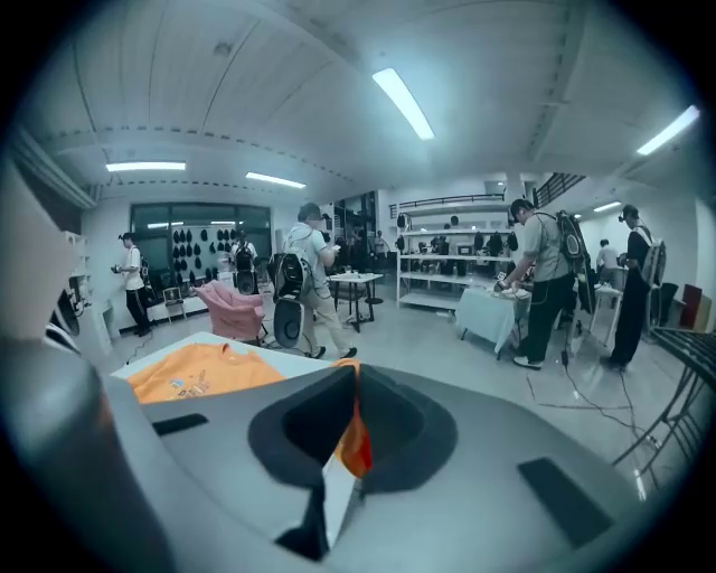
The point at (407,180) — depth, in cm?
363.4 centimetres
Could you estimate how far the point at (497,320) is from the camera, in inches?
53.0 inches
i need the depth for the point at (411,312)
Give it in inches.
113.4 inches
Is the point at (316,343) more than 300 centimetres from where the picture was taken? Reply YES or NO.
NO
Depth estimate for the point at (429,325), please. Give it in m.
2.367 metres
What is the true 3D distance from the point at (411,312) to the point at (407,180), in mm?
3121 millimetres
